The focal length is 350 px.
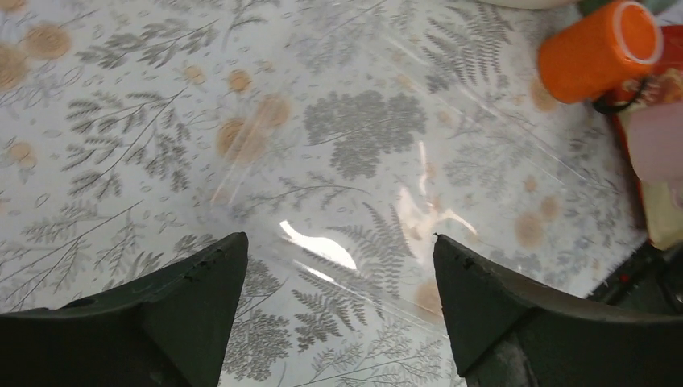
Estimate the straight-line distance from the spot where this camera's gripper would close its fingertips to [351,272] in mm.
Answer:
180

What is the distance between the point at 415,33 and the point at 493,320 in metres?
0.356

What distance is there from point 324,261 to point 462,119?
0.713ft

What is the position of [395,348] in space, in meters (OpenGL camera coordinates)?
(0.049, -0.144, -0.327)

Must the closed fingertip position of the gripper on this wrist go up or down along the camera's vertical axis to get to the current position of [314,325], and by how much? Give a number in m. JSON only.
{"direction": "down", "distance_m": 0.095}

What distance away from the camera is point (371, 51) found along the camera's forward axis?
355 millimetres

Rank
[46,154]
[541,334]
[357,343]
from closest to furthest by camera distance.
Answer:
[541,334]
[46,154]
[357,343]

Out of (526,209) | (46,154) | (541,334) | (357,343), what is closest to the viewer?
(541,334)

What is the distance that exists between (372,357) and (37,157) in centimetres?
31.8

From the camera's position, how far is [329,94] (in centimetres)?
33.5

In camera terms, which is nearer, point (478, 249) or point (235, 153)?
point (235, 153)

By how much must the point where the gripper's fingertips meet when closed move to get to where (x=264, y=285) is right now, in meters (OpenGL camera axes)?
(-0.065, -0.057, -0.147)

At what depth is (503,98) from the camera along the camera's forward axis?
0.403 m

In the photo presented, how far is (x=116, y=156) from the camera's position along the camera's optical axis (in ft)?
0.892

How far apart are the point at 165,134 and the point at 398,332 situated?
0.273 m

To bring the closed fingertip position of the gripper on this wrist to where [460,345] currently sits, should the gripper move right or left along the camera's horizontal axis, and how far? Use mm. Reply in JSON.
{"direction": "right", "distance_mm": 41}

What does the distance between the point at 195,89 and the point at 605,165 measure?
19.41 inches

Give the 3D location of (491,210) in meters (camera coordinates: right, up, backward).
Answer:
(0.163, -0.014, -0.380)

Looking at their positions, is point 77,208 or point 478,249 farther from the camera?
point 478,249

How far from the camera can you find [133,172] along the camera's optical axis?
0.901ft

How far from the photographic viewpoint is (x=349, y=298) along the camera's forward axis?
319 millimetres

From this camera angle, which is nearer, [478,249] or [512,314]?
[512,314]

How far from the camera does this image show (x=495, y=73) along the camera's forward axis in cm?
40.4

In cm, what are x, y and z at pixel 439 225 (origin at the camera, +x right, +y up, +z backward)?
(9.9, -2.9, -35.7)

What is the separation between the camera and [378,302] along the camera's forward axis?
0.327 m

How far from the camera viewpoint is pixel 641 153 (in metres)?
0.354

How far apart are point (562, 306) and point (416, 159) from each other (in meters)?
0.292
